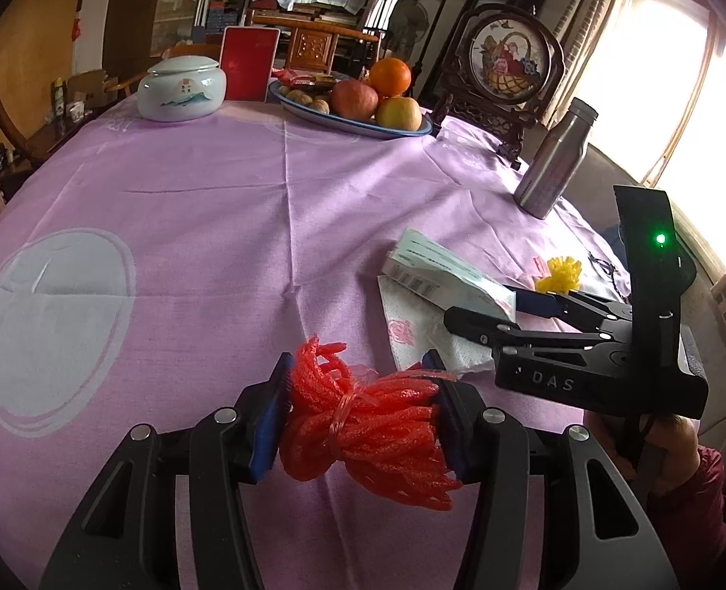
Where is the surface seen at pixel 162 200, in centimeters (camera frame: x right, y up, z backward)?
(-15.3, 7.1, -18.3)

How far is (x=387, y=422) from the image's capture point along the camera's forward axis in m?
0.086

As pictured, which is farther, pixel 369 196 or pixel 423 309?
pixel 369 196

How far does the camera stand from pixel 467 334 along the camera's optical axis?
16.9 centimetres

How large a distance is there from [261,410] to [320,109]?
400 mm

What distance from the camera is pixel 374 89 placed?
37.2cm

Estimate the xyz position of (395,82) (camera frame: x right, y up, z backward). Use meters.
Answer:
(0.049, 0.315, -0.362)

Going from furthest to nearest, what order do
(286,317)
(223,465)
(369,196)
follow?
(369,196) > (286,317) > (223,465)

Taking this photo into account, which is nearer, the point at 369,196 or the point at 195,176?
the point at 195,176

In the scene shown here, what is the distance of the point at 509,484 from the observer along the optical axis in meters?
0.049

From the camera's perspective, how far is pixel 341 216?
0.226 metres

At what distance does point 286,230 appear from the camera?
198mm

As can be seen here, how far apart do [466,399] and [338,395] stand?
0.136 feet

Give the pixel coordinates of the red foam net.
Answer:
(366, 431)

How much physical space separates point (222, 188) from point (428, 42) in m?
2.414

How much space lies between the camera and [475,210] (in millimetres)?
312

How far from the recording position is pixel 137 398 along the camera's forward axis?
10.0 centimetres

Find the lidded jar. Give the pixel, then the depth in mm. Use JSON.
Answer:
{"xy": [182, 93], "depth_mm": 242}

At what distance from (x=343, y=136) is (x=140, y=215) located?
0.270m
